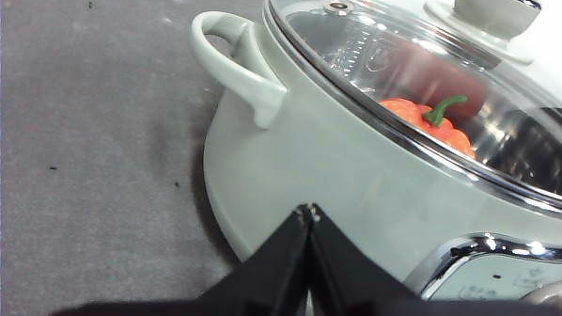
**Question:** If the camera fired its flash, would the steamer located at (310, 179) catch less of that light than the pumpkin located at (428, 118)?
A. no
B. yes
**Answer:** A

**Question:** If a robot misplaced the pumpkin located at (428, 118) onto the steamer located at (310, 179)'s location, which direction in the image fixes it, right or left?
A. left
B. right
**Answer:** B

**Question:** To push the pumpkin located at (428, 118) closer to the steamer located at (310, 179), which way in the camera image should the gripper shove it, right or left?
A. right
B. left
**Answer:** B

